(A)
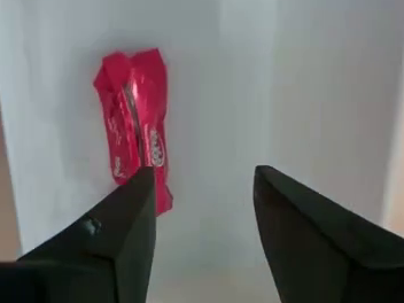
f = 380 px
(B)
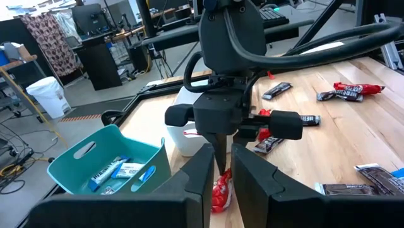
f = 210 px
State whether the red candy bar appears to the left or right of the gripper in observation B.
Right.

